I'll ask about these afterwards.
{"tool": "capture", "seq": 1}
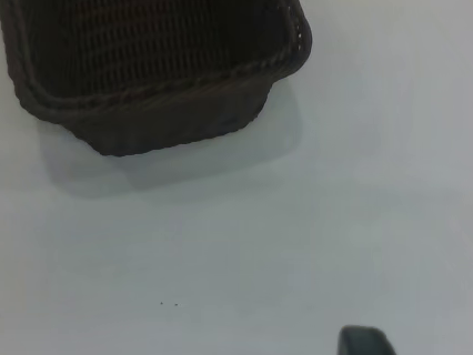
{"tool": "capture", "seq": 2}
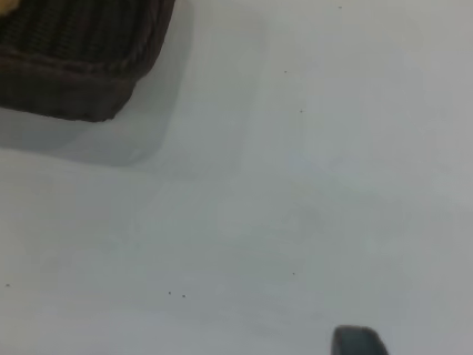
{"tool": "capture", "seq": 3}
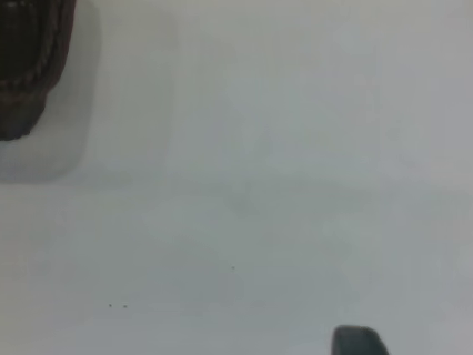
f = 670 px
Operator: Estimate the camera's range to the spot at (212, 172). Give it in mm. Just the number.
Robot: 513
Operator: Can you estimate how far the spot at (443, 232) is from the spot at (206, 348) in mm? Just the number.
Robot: 199
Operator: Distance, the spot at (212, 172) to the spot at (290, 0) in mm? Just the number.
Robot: 206
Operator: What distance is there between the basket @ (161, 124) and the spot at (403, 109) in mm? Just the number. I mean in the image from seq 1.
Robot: 209
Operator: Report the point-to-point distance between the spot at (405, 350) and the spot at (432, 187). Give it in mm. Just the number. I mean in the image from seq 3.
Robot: 137
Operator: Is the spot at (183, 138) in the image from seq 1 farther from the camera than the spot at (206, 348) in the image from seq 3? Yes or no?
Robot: Yes.
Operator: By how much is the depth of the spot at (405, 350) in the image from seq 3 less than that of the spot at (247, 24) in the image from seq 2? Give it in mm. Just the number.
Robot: 156
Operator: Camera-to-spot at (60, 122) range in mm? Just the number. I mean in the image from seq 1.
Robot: 423
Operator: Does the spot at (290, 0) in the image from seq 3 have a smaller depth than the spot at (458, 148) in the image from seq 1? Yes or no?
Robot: No.
